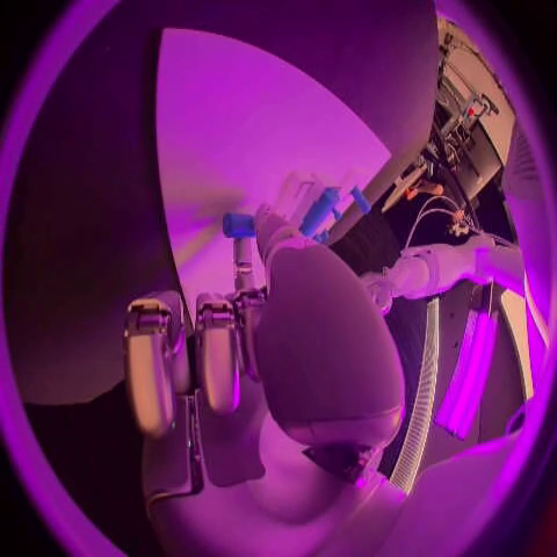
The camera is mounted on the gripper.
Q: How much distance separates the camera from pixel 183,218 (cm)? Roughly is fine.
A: 10
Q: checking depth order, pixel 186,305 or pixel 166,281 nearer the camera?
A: pixel 166,281
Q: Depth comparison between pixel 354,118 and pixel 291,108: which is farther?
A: pixel 354,118
